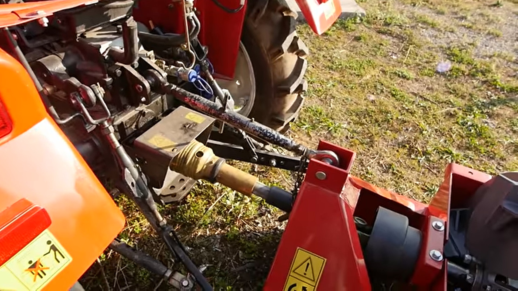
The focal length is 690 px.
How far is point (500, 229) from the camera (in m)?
1.782
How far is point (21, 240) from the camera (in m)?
1.525
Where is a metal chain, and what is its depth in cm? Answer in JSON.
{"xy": [300, 176], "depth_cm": 202.4}
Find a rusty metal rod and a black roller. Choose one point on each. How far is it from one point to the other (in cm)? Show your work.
Rusty metal rod: at (235, 119), depth ≈ 207.2 cm
Black roller: at (392, 247), depth ≈ 188.8 cm
Gap in the image plane ≈ 56.5 cm
Depth gap = 207.2 − 188.8 = 18.4 cm
Total distance = √(gap in the image plane² + depth gap²) = √(56.5² + 18.4²) = 59.4 cm
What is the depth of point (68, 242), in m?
1.615
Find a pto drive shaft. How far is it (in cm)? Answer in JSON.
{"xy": [225, 174], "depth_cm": 201.9}
